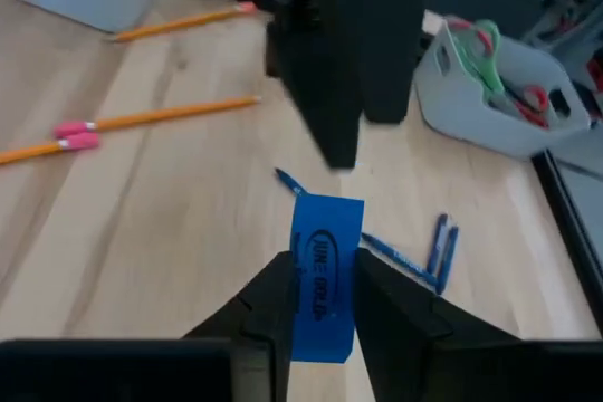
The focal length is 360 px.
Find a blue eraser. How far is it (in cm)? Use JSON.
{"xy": [324, 274], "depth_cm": 10.4}
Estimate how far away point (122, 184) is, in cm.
28.8
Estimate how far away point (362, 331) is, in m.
0.091
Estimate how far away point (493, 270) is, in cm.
37.4
